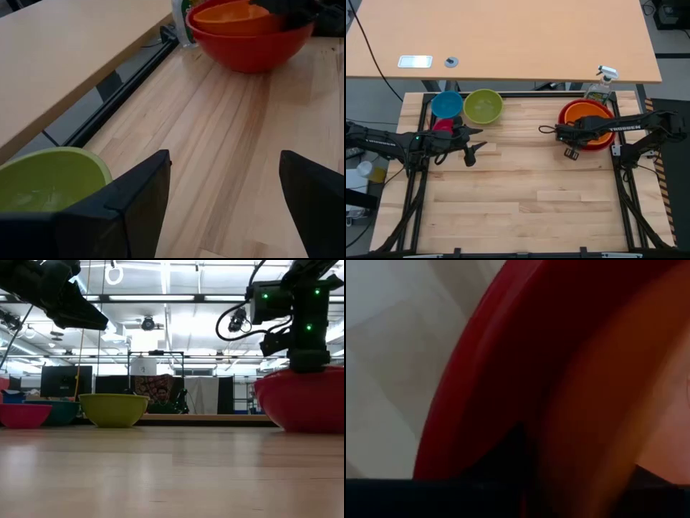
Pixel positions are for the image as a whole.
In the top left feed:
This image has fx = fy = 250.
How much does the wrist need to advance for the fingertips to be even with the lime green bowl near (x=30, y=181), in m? For the fingertips to be even with the lime green bowl near (x=30, y=181), the arm must advance 0.165 m.
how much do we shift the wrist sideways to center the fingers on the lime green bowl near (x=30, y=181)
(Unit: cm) The lateral move that lines the hand up with the lime green bowl near (x=30, y=181) is 22.8 cm to the left.
